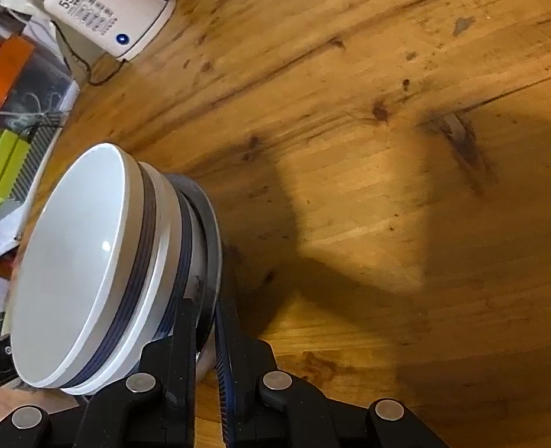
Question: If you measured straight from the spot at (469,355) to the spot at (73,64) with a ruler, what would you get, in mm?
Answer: 806 millimeters

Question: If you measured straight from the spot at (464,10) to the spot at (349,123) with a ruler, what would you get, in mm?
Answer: 106 millimeters

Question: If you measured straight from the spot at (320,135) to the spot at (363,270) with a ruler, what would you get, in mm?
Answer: 85 millimeters

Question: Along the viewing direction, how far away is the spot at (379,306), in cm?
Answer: 14.7 centimeters

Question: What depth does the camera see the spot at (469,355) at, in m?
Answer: 0.116 meters

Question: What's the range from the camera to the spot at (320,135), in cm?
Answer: 20.4 centimeters

